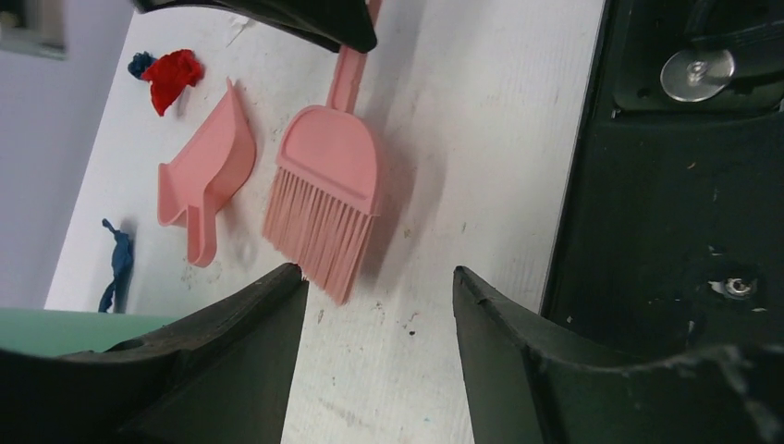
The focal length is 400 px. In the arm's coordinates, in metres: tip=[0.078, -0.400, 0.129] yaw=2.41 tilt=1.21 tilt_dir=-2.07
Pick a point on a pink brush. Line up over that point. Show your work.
Pink brush: at (322, 208)
Where the gripper would land: (481, 297)
Gap right in the image ~ -0.089 m
Gap up in the image ~ 0.057 m
Image right, in the arm's axes = (cos(yaw), sin(yaw)) = (cos(2.41), sin(2.41)) = (-0.744, 0.668)
Image up, in the arm's axes = (-sin(yaw), cos(yaw)) = (-0.668, -0.744)
Move = gap right * image right + gap up * image up = -0.089 * (-0.744, 0.668) + 0.057 * (-0.668, -0.744) = (0.028, -0.102) m
New position = tip + move = (0.078, -0.400) + (0.028, -0.102) = (0.106, -0.502) m
Length of the move = sqrt(0.028**2 + (-0.102)**2) = 0.106 m
Already lined up (within 0.02 m)? 0.106 >= 0.02, so no
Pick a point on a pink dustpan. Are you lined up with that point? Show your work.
Pink dustpan: at (226, 168)
Where the gripper would land: (481, 297)
Gap right in the image ~ -0.225 m
Gap up in the image ~ 0.122 m
Image right, in the arm's axes = (cos(yaw), sin(yaw)) = (cos(2.41), sin(2.41)) = (-0.744, 0.668)
Image up, in the arm's axes = (-sin(yaw), cos(yaw)) = (-0.668, -0.744)
Move = gap right * image right + gap up * image up = -0.225 * (-0.744, 0.668) + 0.122 * (-0.668, -0.744) = (0.086, -0.241) m
New position = tip + move = (0.078, -0.400) + (0.086, -0.241) = (0.164, -0.641) m
Length of the move = sqrt(0.086**2 + (-0.241)**2) = 0.256 m
Lined up (within 0.02 m)? 0.256 >= 0.02, so no
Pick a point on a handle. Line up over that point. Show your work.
Handle: at (202, 236)
Where the gripper would land: (481, 297)
Gap right in the image ~ -0.224 m
Gap up in the image ~ 0.055 m
Image right, in the arm's axes = (cos(yaw), sin(yaw)) = (cos(2.41), sin(2.41)) = (-0.744, 0.668)
Image up, in the arm's axes = (-sin(yaw), cos(yaw)) = (-0.668, -0.744)
Move = gap right * image right + gap up * image up = -0.224 * (-0.744, 0.668) + 0.055 * (-0.668, -0.744) = (0.130, -0.191) m
New position = tip + move = (0.078, -0.400) + (0.130, -0.191) = (0.208, -0.591) m
Length of the move = sqrt(0.130**2 + (-0.191)**2) = 0.231 m
Already lined up (within 0.02 m)? 0.231 >= 0.02, so no
